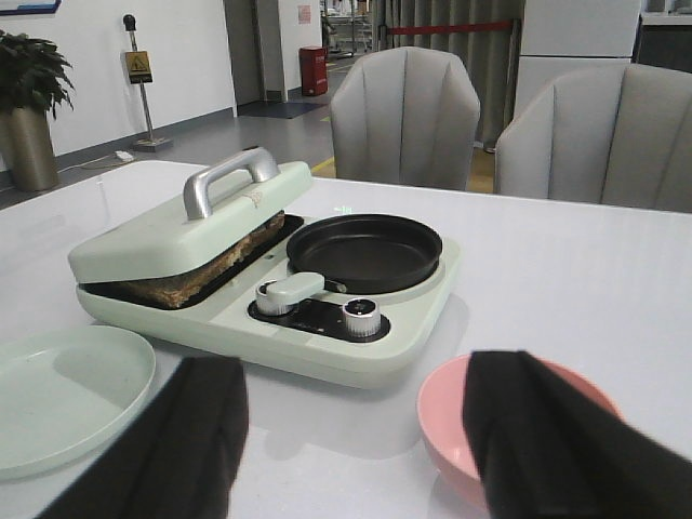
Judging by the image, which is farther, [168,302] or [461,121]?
[461,121]

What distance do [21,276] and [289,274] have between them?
39.3 centimetres

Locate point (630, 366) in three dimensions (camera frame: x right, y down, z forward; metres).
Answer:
(0.261, 0.108, 0.487)

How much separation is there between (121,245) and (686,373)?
0.518m

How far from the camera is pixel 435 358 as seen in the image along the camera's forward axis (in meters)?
0.500

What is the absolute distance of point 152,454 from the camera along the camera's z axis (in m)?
0.075

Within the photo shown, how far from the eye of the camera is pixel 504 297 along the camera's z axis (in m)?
0.600

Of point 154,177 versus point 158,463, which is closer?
point 158,463

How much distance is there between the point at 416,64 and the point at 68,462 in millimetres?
1658

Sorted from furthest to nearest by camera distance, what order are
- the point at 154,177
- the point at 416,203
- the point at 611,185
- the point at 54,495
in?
the point at 611,185
the point at 154,177
the point at 416,203
the point at 54,495

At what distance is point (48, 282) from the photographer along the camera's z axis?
0.676 metres

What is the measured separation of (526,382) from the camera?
0.093 m

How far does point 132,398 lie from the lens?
459 millimetres

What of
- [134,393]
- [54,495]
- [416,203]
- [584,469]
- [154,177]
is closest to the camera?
[584,469]

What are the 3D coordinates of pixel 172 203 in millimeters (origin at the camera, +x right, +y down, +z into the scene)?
(-189, -48, 592)

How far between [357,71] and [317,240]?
1.313 metres

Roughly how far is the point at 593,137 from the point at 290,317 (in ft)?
3.465

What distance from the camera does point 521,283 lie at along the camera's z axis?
0.630 metres

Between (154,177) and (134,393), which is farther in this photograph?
(154,177)

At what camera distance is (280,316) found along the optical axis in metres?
0.464

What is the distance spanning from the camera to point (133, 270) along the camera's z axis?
48.0 cm

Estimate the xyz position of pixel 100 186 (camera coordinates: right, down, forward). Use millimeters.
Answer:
(-470, -117, 1036)

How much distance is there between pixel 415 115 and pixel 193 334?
1.477 m
